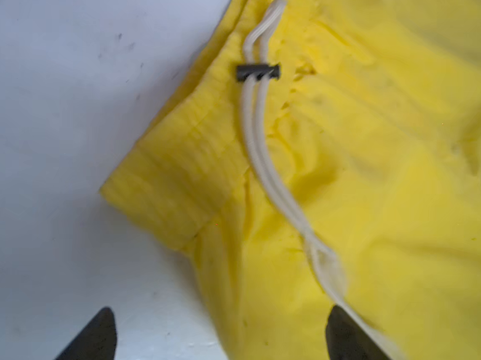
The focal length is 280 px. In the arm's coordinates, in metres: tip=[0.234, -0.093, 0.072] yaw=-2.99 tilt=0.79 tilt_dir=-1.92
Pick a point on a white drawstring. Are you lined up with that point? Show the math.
White drawstring: at (258, 138)
Going straight down, the gripper lands at: (163, 285)
Gap right in the image ≈ 0.035 m
Gap up in the image ≈ 0.069 m
Image right, in the arm's axes = (cos(yaw), sin(yaw)) = (cos(-2.99), sin(-2.99)) = (-0.989, -0.151)
Image up, in the arm's axes = (-sin(yaw), cos(yaw)) = (0.151, -0.989)
Move = gap right * image right + gap up * image up = 0.035 * (-0.989, -0.151) + 0.069 * (0.151, -0.989) = (-0.024, -0.074) m
Target = tip + move = (0.234, -0.093) + (-0.024, -0.074) = (0.210, -0.167) m
Length of the move = sqrt((-0.024)^2 + (-0.074)^2) = 0.078 m
Lined up (within 0.02 m)? 0.078 >= 0.02, so no
